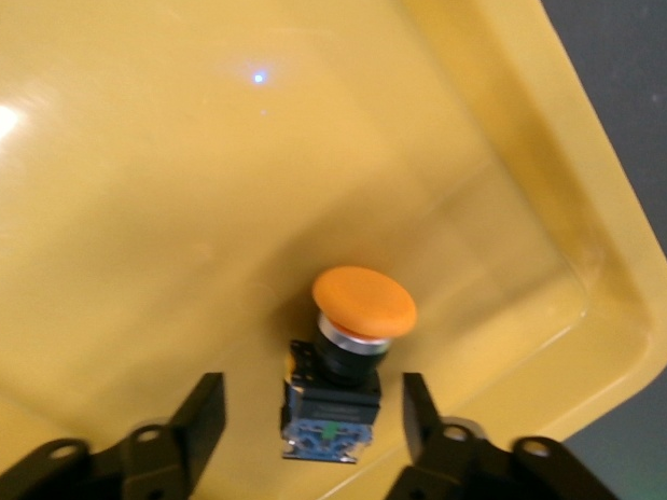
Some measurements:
orange-yellow cap in frame	yes
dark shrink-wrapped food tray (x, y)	no dark shrink-wrapped food tray in view
